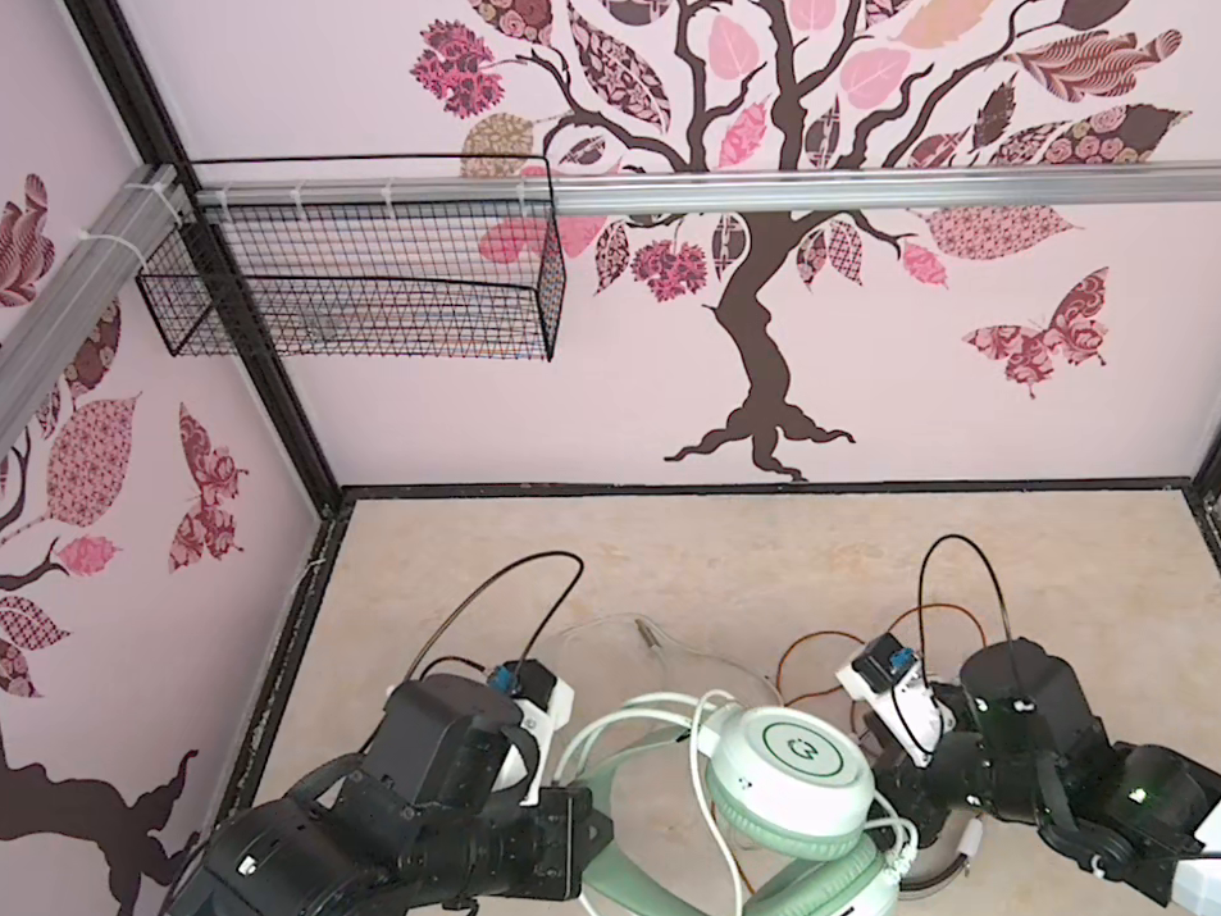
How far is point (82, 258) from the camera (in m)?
0.785
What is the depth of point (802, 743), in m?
0.561
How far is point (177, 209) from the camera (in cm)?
89.2
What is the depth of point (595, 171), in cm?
94.2
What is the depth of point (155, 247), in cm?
85.3
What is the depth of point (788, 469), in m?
1.262
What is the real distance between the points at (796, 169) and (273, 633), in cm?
82.4
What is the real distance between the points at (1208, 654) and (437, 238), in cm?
96.3
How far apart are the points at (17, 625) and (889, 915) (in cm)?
70.6
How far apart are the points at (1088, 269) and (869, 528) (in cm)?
39.2
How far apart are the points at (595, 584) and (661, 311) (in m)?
0.334
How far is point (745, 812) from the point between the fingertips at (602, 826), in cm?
18.1
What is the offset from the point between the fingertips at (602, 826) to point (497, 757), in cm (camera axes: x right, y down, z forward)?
-3.2, -8.4, -17.4
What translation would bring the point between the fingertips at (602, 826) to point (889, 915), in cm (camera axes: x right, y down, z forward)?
18.6, 2.0, -11.9
